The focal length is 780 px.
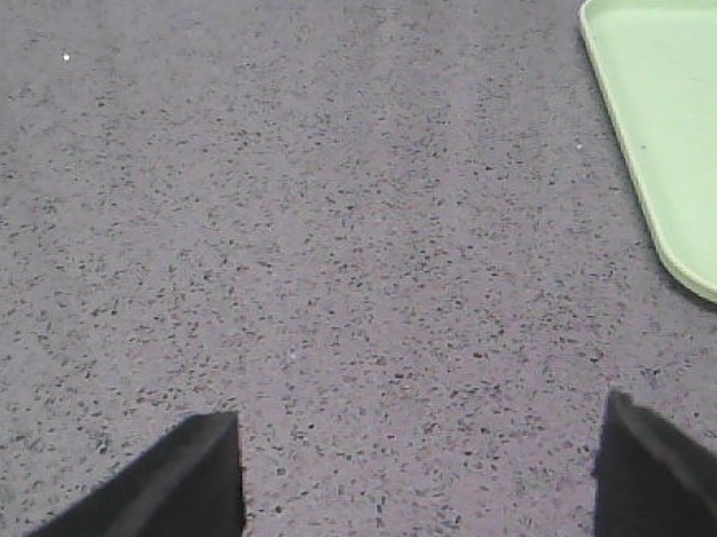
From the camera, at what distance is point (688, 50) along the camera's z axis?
1.489ft

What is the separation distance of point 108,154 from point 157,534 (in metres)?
0.334

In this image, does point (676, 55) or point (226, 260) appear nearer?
point (226, 260)

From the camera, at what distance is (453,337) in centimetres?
30.3

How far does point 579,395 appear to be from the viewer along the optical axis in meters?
0.282

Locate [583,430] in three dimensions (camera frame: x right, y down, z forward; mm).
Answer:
(79, 57, 271)

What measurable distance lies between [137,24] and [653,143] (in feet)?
1.011

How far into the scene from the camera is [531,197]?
364 mm

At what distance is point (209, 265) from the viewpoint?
1.102 feet

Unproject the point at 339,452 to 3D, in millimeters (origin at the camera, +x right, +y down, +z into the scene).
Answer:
(-6, 63, 268)

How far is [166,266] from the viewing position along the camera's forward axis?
33.6 centimetres

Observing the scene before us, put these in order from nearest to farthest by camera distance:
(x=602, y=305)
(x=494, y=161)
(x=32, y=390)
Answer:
(x=32, y=390) → (x=602, y=305) → (x=494, y=161)

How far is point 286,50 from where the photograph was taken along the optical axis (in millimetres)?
465

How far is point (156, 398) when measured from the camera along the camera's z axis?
11.32 inches

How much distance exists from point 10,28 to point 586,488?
0.420 m

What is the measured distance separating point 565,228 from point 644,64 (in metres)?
0.156

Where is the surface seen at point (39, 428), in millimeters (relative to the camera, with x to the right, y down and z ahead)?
(-109, 55, 281)

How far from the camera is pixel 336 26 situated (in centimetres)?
48.5

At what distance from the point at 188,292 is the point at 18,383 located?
69mm

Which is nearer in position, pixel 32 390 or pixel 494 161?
pixel 32 390

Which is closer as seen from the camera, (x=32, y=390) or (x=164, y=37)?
(x=32, y=390)

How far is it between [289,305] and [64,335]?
8.5cm

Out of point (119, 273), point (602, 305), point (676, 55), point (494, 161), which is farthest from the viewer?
point (676, 55)
